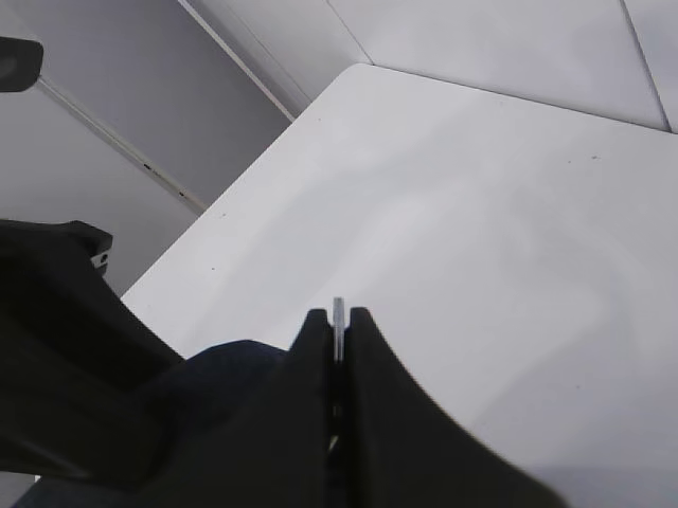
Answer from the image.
(1) The spot at pixel (x=407, y=340) is how far from the camera? Report lengths in millimetres.
Solution: 377 millimeters
(2) Estimate the distance between the camera and the spot at pixel (x=281, y=162). Report lengths in millimetres.
Solution: 721 millimeters
(3) Can you tell if the spot at pixel (x=415, y=97) is closer to the camera than the spot at pixel (x=249, y=472)? Reply YES or NO.
Solution: NO
(4) depth check: the spot at pixel (x=618, y=200) beyond the spot at pixel (x=186, y=29)? Reply YES or NO.
Solution: NO
(5) Can you estimate how far the spot at pixel (x=249, y=472) is from the spot at pixel (x=618, y=200)? Report lengths in millimetres.
Solution: 343 millimeters
(6) Work out how far the spot at pixel (x=295, y=279) is from the camera's viewpoint. Report lengths in millimetres.
Solution: 515 millimeters
(7) Estimate how far the spot at pixel (x=186, y=29) lies from the spot at pixel (x=295, y=279) in the physical scene. Report lengths in millimetres.
Solution: 1059 millimeters
(8) Compute the norm of the vector from the spot at pixel (x=407, y=340) to the spot at pixel (x=415, y=97). Report lengths in millimetres.
Solution: 319 millimeters
